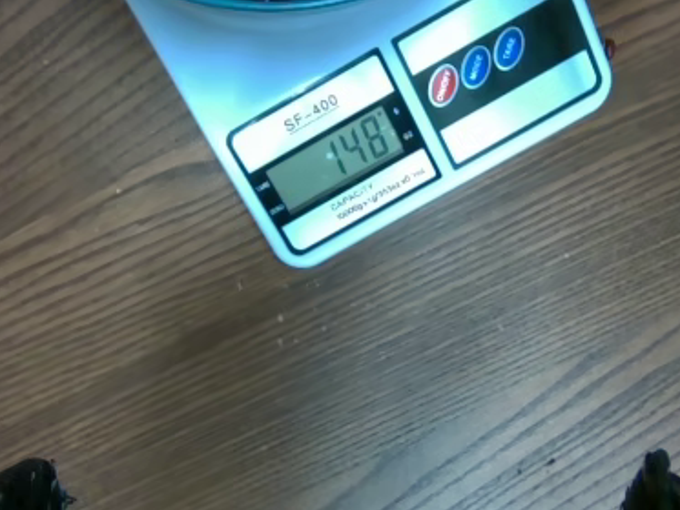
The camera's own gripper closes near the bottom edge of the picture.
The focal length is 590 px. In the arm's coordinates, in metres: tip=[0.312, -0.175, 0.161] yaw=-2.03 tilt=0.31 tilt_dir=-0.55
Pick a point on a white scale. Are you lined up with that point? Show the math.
White scale: at (507, 130)
Going straight down, the gripper lands at: (340, 306)
Offset right in the image ≈ 0.067 m
Offset up in the image ≈ 0.075 m
Image right, in the arm's axes = (cos(yaw), sin(yaw)) = (cos(-2.03), sin(-2.03)) = (-0.443, -0.896)
Image up, in the arm's axes = (-sin(yaw), cos(yaw)) = (0.896, -0.443)
Move = offset right × image right + offset up × image up = 0.067 × (-0.443, -0.896) + 0.075 × (0.896, -0.443) = (0.038, -0.093) m
New position = tip + move = (0.312, -0.175) + (0.038, -0.093) = (0.350, -0.268) m
Distance to move = √(0.038² + (-0.093)²) = 0.100 m
Lined up (within 0.02 m)? 0.100 ≥ 0.02, so no
